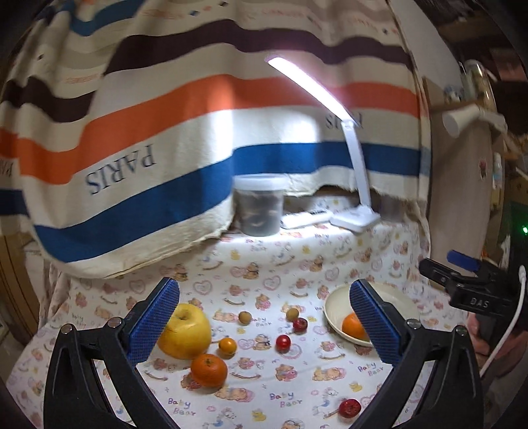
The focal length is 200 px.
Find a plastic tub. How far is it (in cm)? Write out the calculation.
Location: (259, 194)
Edges: (236, 204), (282, 204)
Span in pixels = 282 - 236 = 46 px
True span ≈ 8.5 cm
Distance = focal length × true span / span in pixels = 200 × 8.5 / 46 = 37.0 cm
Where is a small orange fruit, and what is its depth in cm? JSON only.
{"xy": [350, 326], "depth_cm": 26.9}
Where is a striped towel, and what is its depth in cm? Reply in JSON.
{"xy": [134, 108], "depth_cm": 23.9}
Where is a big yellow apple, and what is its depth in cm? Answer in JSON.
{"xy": [185, 337], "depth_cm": 22.6}
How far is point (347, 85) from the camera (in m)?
0.362
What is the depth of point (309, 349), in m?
0.270
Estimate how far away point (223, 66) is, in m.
0.260
